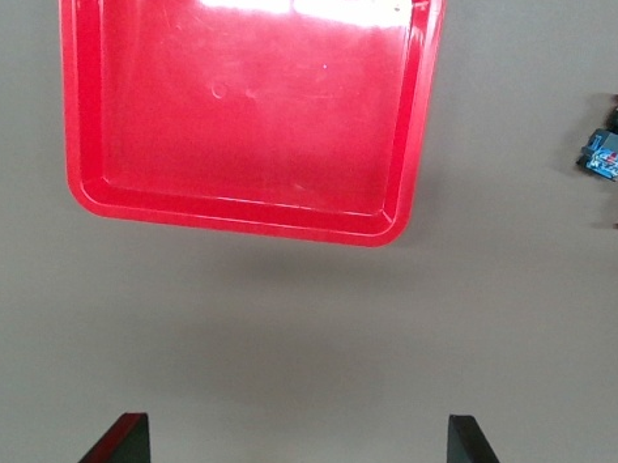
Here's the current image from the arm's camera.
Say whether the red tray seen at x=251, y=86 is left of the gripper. Yes.
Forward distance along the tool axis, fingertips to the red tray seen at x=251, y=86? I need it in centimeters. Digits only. 33.6
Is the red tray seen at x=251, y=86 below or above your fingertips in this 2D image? Above.
